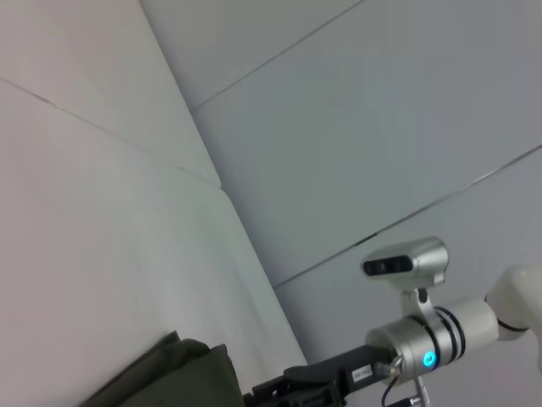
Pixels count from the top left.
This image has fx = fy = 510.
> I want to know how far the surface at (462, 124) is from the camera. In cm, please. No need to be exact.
It's 85 centimetres away.
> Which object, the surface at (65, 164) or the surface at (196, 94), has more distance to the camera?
The surface at (196, 94).
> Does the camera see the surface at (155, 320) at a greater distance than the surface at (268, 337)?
No
